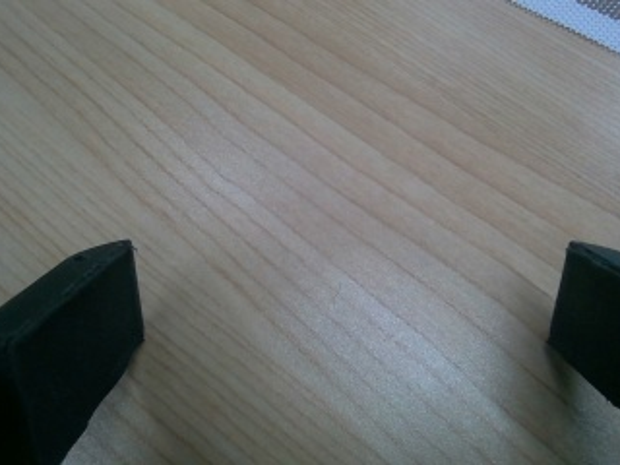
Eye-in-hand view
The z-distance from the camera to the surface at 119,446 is 0.089 meters.
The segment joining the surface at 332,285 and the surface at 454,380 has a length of 0.035 meters.
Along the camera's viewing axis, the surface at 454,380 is 0.094 meters out.
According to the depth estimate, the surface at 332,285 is 0.104 meters from the camera.
